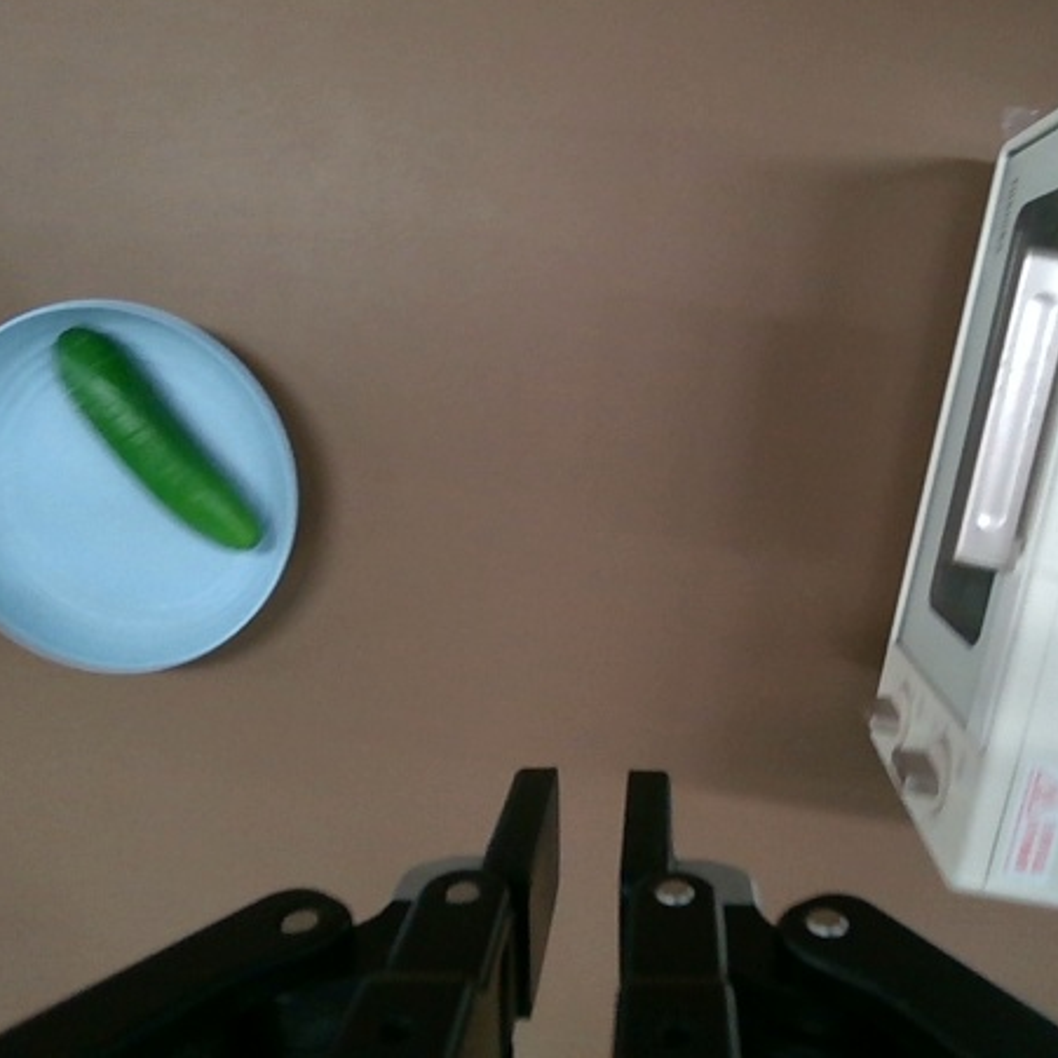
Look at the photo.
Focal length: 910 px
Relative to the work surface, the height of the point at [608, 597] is 0.0 centimetres.
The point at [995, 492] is 18.9 centimetres above the work surface.
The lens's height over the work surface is 56.8 centimetres.
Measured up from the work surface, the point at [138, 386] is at 3.1 centimetres.
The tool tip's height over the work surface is 42.3 centimetres.
